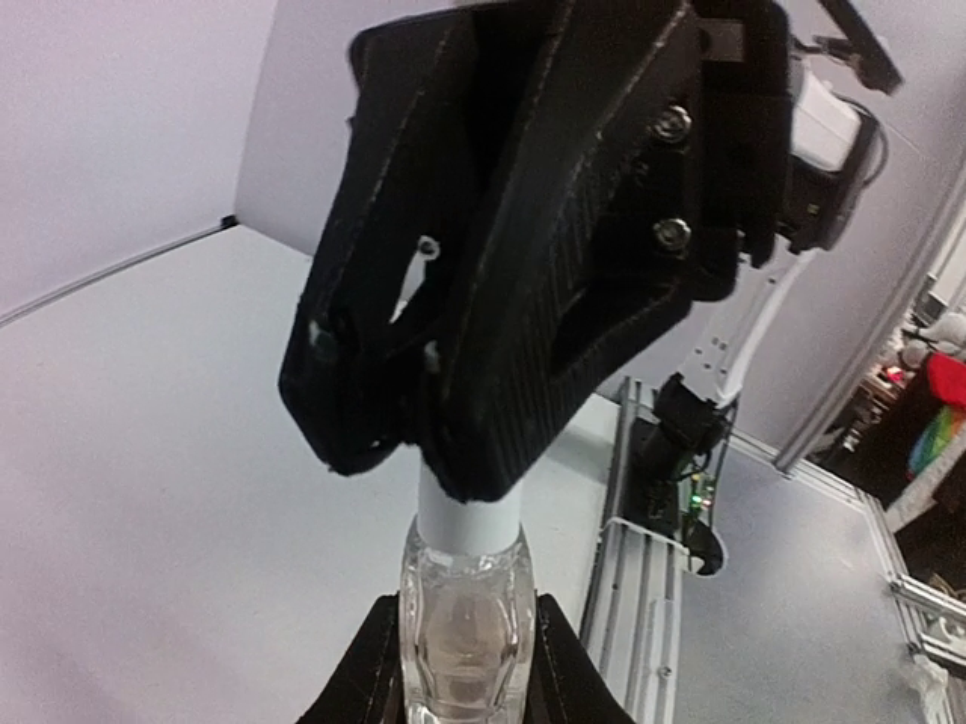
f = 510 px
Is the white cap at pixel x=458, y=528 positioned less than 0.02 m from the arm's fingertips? No.
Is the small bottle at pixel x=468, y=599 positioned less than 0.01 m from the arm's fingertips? No.
